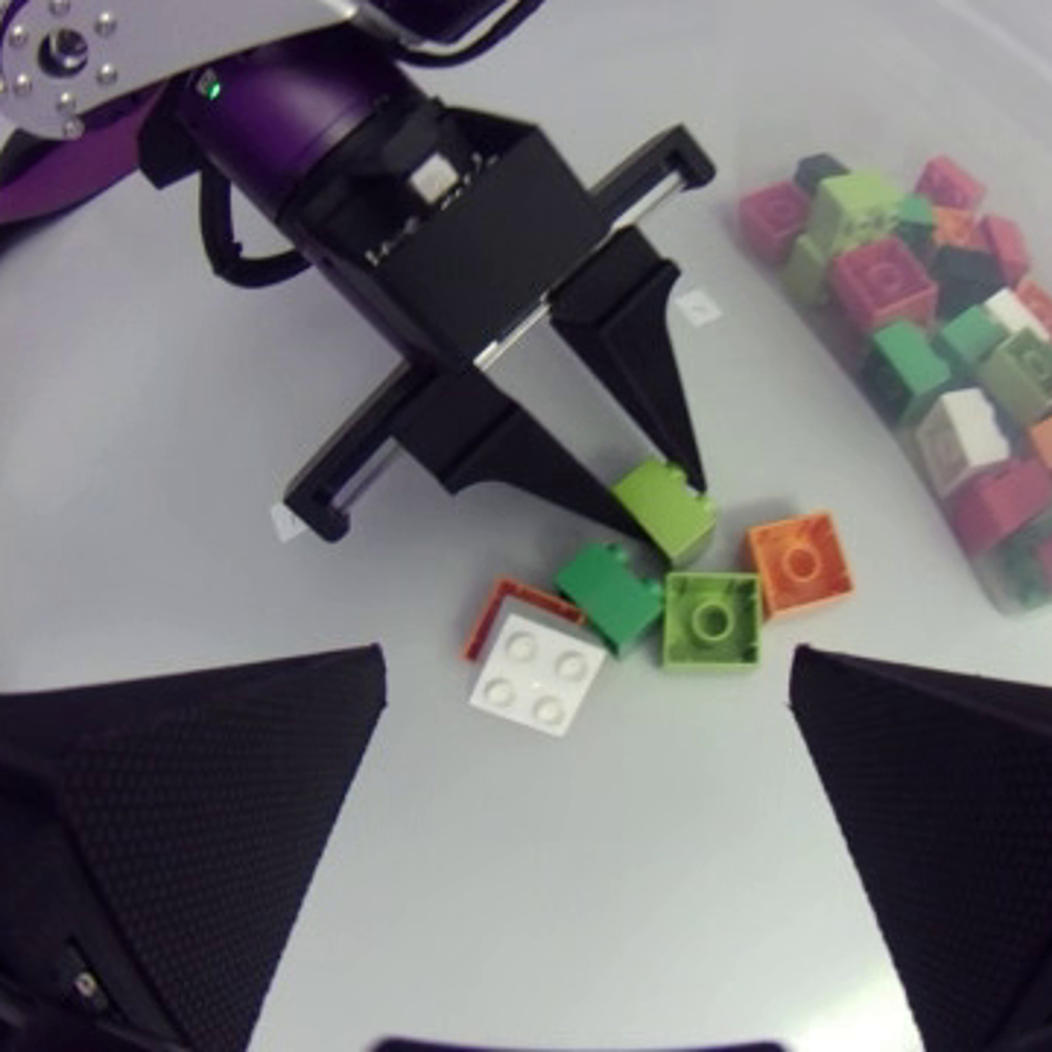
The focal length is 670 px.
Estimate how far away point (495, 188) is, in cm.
12.1
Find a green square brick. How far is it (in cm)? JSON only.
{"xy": [711, 626], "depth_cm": 21.9}
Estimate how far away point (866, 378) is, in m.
0.257
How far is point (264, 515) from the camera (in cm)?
25.7
